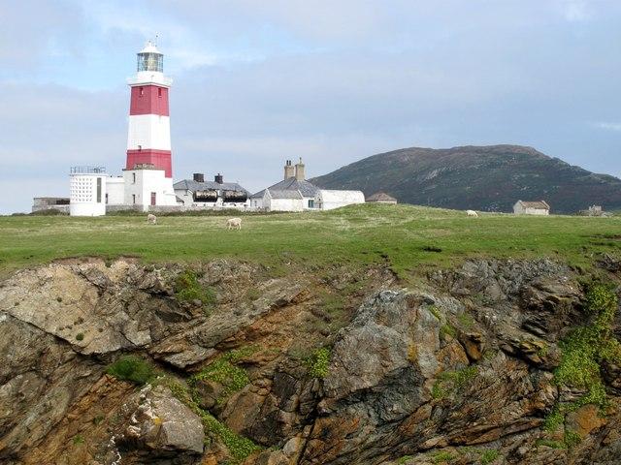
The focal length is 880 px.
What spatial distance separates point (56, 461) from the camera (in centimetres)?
3222

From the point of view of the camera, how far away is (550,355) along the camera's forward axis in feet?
118

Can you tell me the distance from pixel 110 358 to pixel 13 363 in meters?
3.65

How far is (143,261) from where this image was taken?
37062 millimetres

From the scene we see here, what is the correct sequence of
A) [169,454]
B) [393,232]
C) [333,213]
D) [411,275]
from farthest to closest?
[333,213], [393,232], [411,275], [169,454]

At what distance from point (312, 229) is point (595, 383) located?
18.6 metres

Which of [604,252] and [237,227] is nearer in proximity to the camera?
[604,252]

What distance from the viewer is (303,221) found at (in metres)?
55.1

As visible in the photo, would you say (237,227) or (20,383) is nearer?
(20,383)

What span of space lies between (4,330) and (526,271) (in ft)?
72.9

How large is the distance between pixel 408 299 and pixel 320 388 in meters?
5.03

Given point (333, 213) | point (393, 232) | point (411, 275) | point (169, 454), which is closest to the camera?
point (169, 454)

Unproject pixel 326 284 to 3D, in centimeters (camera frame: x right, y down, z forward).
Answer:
(70, 227, 3825)

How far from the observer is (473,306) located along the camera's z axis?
3728 cm

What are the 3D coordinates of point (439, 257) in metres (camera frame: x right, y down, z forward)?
(5.88, 1.13, 40.09)

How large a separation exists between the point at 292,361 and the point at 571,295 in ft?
41.4

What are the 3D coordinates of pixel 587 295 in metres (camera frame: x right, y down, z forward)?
(12.10, 2.78, 38.25)

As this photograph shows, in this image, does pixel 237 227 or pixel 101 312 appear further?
pixel 237 227

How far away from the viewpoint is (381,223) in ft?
177

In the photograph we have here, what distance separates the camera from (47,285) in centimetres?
3472

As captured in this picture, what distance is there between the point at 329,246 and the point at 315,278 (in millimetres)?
3753

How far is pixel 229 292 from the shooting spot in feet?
121
